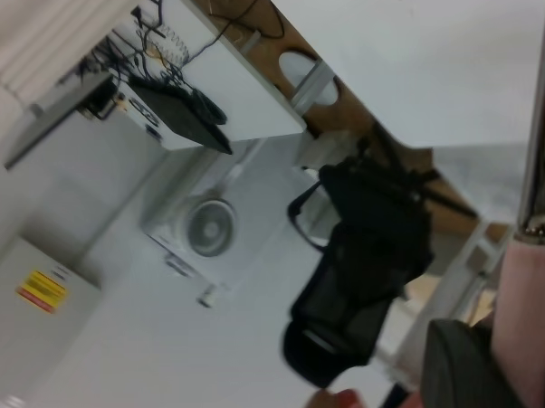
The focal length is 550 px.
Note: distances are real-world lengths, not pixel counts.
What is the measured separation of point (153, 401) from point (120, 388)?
0.672ft

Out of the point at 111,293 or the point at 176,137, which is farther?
the point at 111,293

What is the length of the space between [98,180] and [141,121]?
86.2 centimetres

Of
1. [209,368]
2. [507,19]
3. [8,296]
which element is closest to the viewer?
[507,19]

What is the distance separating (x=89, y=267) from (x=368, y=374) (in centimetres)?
189.0

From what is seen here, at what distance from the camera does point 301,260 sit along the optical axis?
3.405m

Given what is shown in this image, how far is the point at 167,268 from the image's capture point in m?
3.170

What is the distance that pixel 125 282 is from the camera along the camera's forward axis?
10.161ft

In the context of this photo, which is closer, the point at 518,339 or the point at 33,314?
the point at 518,339

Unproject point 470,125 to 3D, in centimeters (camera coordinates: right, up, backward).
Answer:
(24.7, 9.8, -69.4)

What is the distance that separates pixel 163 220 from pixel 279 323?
3.469 ft

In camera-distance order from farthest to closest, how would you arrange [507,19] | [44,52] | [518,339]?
[44,52] → [507,19] → [518,339]

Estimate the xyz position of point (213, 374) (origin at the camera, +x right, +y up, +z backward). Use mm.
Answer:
(-354, -1018, -3289)

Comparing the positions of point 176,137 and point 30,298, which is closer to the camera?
point 176,137

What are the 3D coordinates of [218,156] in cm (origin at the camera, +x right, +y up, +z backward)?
(-26.9, 23.5, -274.4)

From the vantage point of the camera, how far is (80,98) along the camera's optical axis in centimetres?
166.3

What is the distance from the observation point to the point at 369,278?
217.2 cm

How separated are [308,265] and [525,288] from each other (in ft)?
10.927

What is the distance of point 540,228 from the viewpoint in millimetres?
125

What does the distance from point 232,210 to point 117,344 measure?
3.465ft

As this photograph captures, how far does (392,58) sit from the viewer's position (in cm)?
67.8

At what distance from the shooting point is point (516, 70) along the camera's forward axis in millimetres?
561

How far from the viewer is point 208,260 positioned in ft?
9.639
